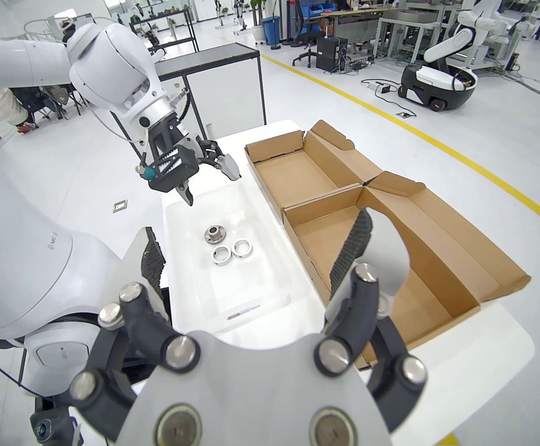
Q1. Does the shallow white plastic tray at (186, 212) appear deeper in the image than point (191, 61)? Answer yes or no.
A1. no

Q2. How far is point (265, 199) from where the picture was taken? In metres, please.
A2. Its depth is about 0.586 m.

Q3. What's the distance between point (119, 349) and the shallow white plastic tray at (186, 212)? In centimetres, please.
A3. roughly 55.4 cm

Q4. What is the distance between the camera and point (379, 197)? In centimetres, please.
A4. About 47.6 cm.

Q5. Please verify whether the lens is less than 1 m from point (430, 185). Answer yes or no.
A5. no

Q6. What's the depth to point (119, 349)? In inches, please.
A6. The camera is 2.8 in from point (119, 349).

